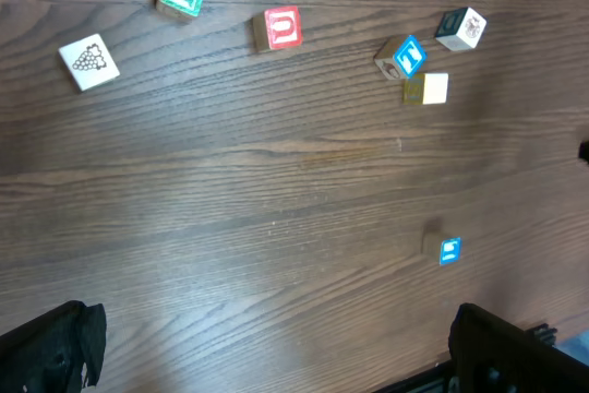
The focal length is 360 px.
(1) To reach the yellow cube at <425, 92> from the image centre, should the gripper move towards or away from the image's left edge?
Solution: Away from.
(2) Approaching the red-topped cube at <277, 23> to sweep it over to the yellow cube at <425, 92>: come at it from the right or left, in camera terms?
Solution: Left.
